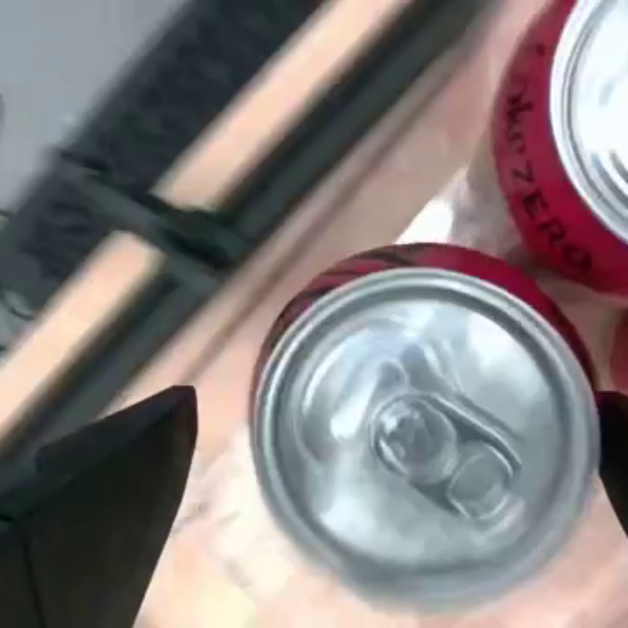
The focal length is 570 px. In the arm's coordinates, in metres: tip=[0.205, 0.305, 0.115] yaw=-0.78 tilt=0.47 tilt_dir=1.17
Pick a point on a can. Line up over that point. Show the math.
Can: at (428, 430)
Spot straight below the gripper: (397, 419)
Offset right in the picture ≈ 0.006 m
Offset up in the picture ≈ 0.001 m
Picture right, in the arm's axes = (cos(yaw), sin(yaw)) = (cos(-0.78), sin(-0.78)) = (0.711, -0.703)
Picture up, in the arm's axes = (-sin(yaw), cos(yaw)) = (0.703, 0.711)
Move = offset right · picture right + offset up · picture up = 0.006 · (0.711, -0.703) + 0.001 · (0.703, 0.711) = (0.005, -0.004) m
Goal = tip + move = (0.205, 0.305) + (0.005, -0.004) = (0.210, 0.301) m
Distance to move = √(0.005² + (-0.004)²) = 0.006 m
Lined up already (within 0.02 m)? 0.006 < 0.02, so yes
